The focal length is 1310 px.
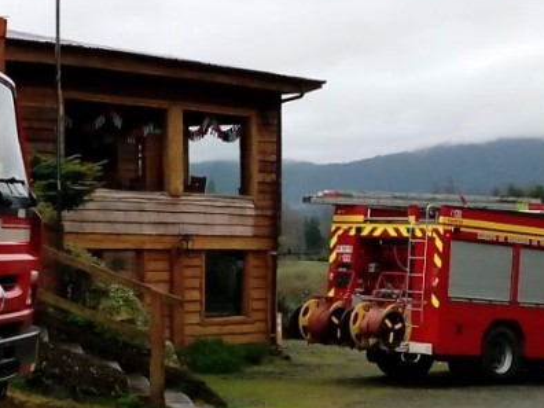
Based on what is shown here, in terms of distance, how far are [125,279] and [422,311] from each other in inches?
288

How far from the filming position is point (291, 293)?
39.8 m

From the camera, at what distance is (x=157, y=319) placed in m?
12.7

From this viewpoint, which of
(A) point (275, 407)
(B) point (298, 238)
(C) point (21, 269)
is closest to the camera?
(C) point (21, 269)

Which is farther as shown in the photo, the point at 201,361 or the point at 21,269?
the point at 201,361

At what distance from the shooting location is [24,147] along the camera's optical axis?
8605 mm

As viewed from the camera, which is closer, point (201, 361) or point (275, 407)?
point (275, 407)

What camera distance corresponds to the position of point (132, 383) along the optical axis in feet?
43.4

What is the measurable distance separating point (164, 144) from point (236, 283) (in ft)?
9.71

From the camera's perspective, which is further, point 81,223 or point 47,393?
point 81,223

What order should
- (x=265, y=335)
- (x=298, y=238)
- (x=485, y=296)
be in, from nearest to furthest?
1. (x=485, y=296)
2. (x=265, y=335)
3. (x=298, y=238)

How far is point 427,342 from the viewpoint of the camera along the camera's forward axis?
1906 centimetres

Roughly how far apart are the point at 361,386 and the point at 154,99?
586 centimetres

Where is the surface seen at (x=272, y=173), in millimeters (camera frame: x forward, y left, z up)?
(23701, -5, 543)

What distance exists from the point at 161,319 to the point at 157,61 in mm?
8445

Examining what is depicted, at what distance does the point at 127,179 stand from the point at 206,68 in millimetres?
2321

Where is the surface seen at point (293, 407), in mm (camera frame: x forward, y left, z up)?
(15915, -252, -2455)

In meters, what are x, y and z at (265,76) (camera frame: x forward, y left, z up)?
(22.51, 0.11, 2.18)

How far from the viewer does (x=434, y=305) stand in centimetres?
1907

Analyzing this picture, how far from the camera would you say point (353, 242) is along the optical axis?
65.8ft

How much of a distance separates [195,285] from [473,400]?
6.03 metres

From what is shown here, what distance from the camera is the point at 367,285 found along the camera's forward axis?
20200mm

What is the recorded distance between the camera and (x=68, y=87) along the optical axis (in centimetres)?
1999
